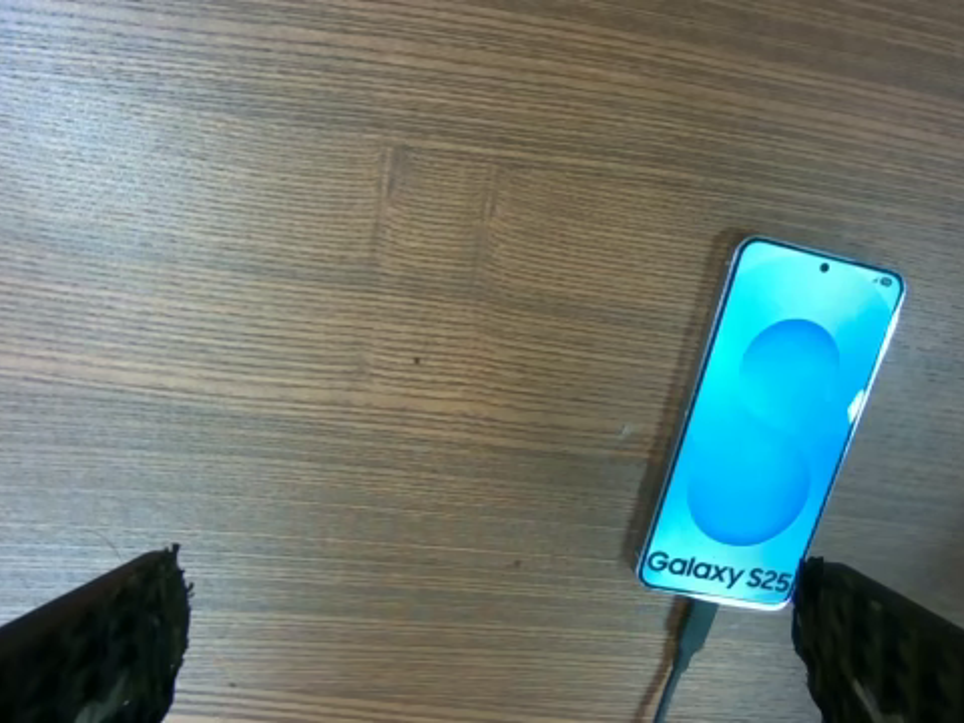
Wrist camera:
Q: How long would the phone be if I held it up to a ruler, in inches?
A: 6
